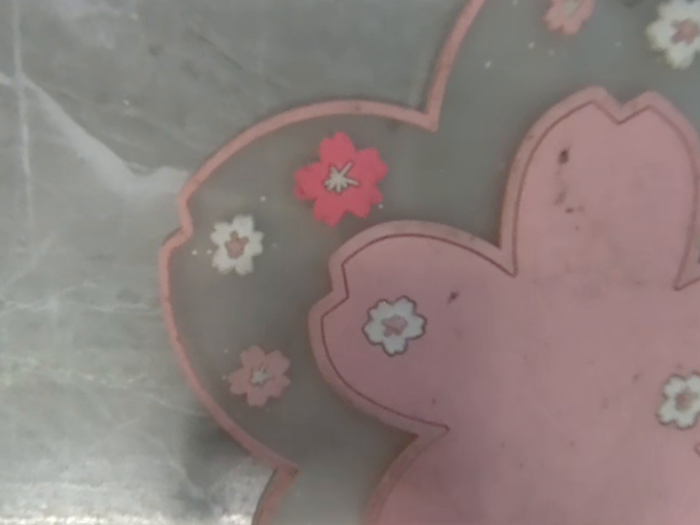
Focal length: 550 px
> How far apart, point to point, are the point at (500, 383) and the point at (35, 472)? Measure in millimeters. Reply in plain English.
The distance separating the point at (500, 383) and the point at (35, 472) is roughly 93 mm.
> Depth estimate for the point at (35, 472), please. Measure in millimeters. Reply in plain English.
Looking through the camera, the point at (35, 472) is about 106 mm away.
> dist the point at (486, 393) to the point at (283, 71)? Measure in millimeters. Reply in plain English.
In the real scene, the point at (486, 393) and the point at (283, 71) are separated by 69 mm, point to point.
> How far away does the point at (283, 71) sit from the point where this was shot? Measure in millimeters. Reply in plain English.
The range from the camera to the point at (283, 71) is 97 mm.
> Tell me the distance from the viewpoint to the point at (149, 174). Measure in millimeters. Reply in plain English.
Measured from the camera, the point at (149, 174) is 98 mm away.
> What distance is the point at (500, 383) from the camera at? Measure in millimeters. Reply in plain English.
The point at (500, 383) lies at roughly 109 mm from the camera.
